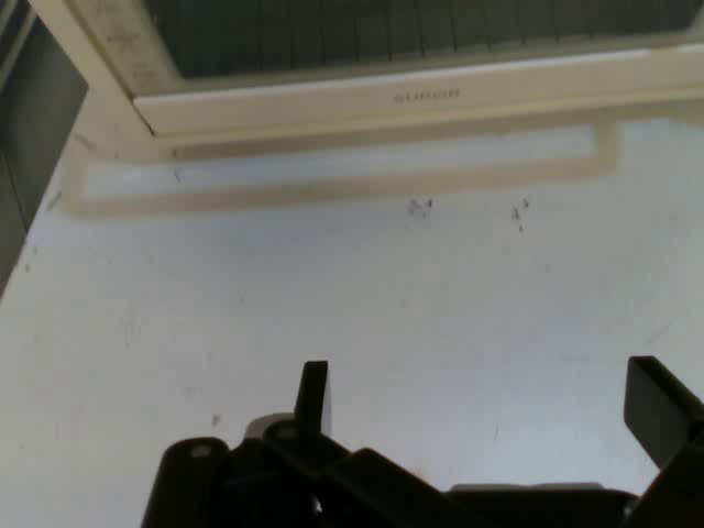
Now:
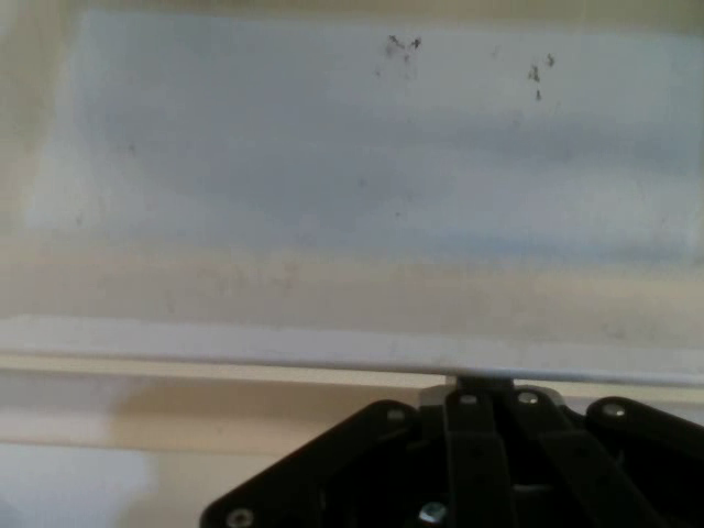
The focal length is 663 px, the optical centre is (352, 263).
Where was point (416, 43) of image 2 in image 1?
[429, 203]
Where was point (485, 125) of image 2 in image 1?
[486, 252]
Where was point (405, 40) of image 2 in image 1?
[421, 202]
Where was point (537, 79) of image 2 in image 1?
[518, 217]
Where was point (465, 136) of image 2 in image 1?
[473, 261]
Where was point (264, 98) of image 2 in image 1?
[331, 252]
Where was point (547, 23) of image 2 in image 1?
[519, 178]
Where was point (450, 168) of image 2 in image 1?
[466, 285]
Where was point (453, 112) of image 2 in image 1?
[463, 246]
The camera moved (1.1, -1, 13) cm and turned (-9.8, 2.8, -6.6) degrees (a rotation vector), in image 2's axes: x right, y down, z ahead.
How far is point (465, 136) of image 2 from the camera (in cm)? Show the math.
In image 1: (473, 261)
Lens distortion: small
Without the rotation = (473, 261) rotated by (9.8, -2.8, 6.6) degrees = (447, 159)
Disparity in y = 159 - 136 = 23 px
Pixels from centre = 159 - 263 = -104 px
Depth = (focal length * move down - pixels from centre * move ahead) / disparity = (663 * (-1) - (-104) * 13) / 23 = (-663 - (-1352)) / 23 = 689 / 23 = 30.0 cm
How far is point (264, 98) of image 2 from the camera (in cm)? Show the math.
In image 1: (331, 252)
Lens distortion: small
Without the rotation = (331, 252) rotated by (9.8, -2.8, 6.6) degrees = (306, 133)
Disparity in x = 306 - 264 = 42 px
Pixels from centre = 306 - 352 = -46 px
Depth = (focal length * move right - pixels from centre * move ahead) / disparity = (663 * 1.1 - (-46) * 13) / 42 = (729.3 - (-598)) / 42 = 1327.3 / 42 = 31.6 cm
